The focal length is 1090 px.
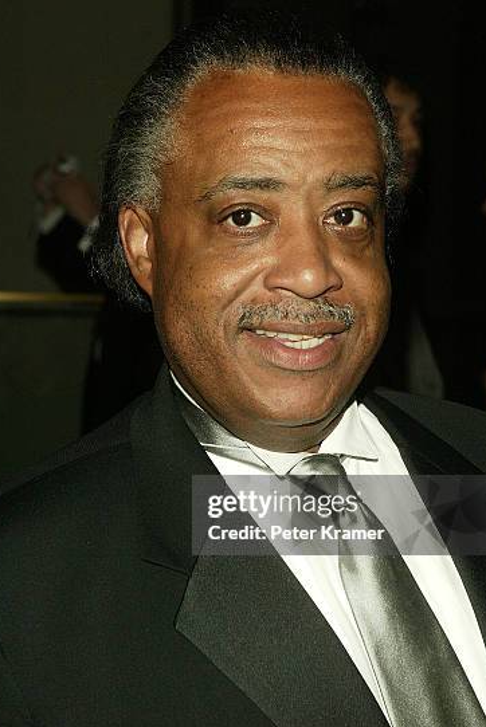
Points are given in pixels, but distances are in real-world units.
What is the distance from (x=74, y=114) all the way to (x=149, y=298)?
313 cm

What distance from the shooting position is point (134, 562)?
3.59ft

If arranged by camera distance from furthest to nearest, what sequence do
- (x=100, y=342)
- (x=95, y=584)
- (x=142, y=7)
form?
1. (x=142, y=7)
2. (x=100, y=342)
3. (x=95, y=584)

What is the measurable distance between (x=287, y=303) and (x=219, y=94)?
227mm

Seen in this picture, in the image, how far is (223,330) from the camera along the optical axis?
1137mm

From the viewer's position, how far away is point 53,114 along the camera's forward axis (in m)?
4.26

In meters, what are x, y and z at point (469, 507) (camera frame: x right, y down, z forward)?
(0.27, 0.17, 1.27)

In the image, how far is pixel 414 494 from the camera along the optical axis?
4.21 ft

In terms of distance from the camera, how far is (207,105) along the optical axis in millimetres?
1128

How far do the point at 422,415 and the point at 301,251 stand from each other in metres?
0.42

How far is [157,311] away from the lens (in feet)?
3.94

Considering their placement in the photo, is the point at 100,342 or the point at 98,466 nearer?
the point at 98,466

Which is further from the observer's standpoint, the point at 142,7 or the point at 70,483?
the point at 142,7

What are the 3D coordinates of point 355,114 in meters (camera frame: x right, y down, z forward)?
(0.12, -0.26, 1.15)

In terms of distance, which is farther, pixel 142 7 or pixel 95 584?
pixel 142 7

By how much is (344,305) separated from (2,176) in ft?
11.0

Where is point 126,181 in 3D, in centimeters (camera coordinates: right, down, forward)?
(-13, -20, 123)

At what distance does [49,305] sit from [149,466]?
7.20ft

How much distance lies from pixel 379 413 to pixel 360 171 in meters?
0.36

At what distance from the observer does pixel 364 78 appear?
1.21 metres

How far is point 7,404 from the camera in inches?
128

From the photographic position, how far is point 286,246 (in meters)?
1.10

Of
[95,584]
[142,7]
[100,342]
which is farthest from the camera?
[142,7]
